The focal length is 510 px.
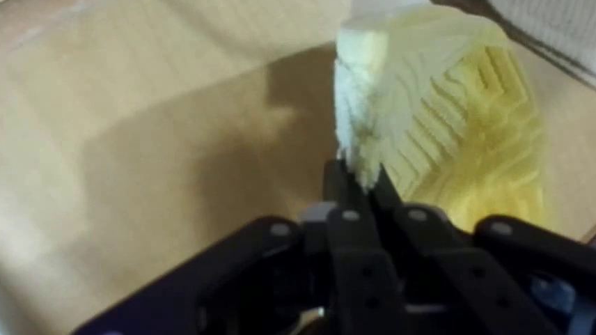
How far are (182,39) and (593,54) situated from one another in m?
0.245

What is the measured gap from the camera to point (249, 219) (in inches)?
10.98

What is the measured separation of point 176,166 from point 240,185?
1.41 inches

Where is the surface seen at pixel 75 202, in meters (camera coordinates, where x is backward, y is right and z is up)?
(-0.252, -0.112, -0.018)

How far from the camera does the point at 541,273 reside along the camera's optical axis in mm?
114

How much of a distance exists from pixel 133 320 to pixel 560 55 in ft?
1.005

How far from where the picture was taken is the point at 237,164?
27.3 centimetres

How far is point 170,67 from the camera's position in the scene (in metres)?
0.256

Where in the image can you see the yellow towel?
[443, 125]

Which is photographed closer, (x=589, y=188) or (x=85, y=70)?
(x=85, y=70)

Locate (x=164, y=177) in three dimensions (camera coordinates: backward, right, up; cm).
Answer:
(-26.3, -7.0, -0.5)

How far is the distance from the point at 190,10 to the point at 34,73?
0.082 m

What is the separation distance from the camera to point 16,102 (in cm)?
23.8

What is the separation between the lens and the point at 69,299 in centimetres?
25.8

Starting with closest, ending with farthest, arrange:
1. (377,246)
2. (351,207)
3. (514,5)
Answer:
(377,246) < (351,207) < (514,5)

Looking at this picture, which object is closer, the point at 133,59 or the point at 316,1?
the point at 133,59

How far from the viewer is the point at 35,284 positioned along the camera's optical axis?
9.92 inches

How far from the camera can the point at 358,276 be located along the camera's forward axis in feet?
0.323
